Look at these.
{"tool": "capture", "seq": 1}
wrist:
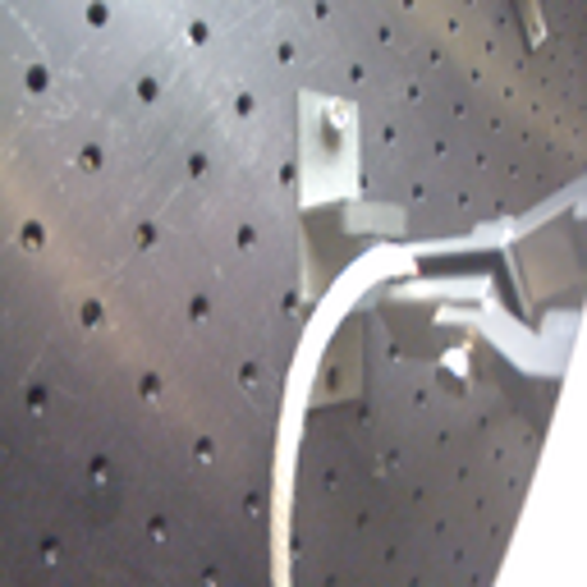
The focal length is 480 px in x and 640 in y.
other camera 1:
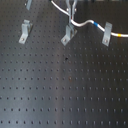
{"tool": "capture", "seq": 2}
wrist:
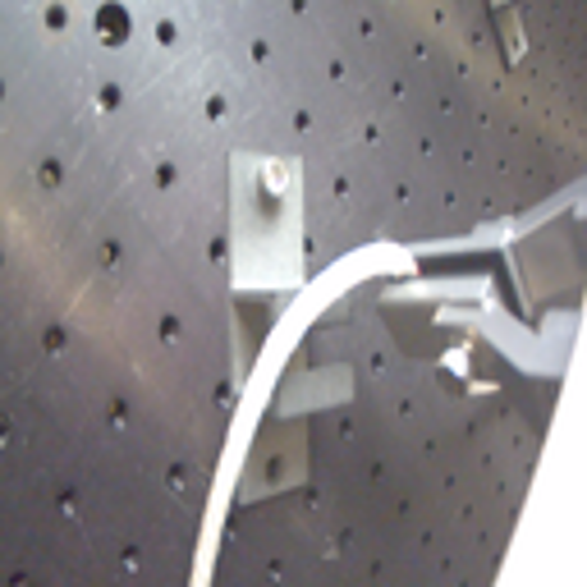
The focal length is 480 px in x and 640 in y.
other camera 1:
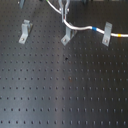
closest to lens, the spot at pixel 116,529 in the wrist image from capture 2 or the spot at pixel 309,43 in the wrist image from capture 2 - The spot at pixel 116,529 in the wrist image from capture 2
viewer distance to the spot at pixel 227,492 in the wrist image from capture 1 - 15.2 centimetres
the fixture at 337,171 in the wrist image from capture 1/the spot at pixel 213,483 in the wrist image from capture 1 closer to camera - The spot at pixel 213,483 in the wrist image from capture 1
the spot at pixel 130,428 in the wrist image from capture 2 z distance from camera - 13.0 centimetres
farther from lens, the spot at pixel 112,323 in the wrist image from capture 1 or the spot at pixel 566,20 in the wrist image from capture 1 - The spot at pixel 566,20 in the wrist image from capture 1
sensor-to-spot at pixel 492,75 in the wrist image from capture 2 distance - 24.4 centimetres
